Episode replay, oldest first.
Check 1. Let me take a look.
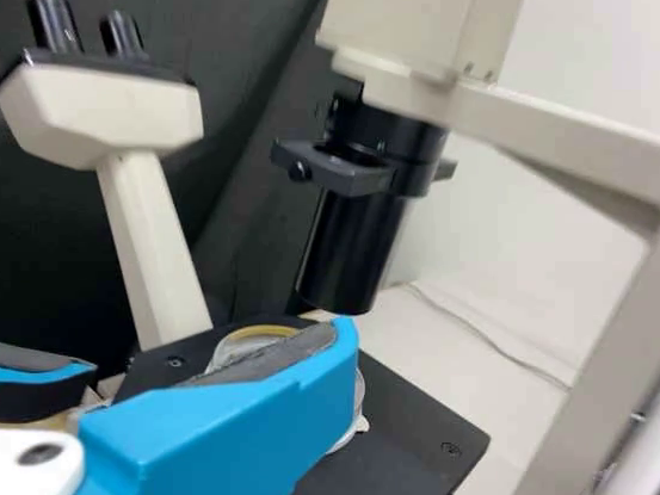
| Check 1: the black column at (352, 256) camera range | 28.0 cm |
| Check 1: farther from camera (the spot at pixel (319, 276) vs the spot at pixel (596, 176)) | the spot at pixel (319, 276) |
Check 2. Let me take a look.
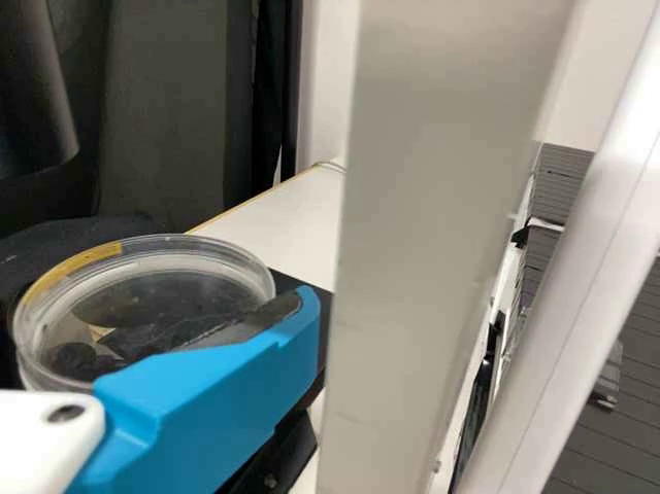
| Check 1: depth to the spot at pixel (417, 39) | 23.9 cm |
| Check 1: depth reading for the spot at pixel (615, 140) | 20.4 cm |
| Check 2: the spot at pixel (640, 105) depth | 11.1 cm |
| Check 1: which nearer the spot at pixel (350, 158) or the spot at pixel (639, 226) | the spot at pixel (639, 226) |
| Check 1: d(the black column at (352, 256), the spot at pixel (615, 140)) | 13.1 cm |
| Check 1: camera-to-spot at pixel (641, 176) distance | 19.9 cm |
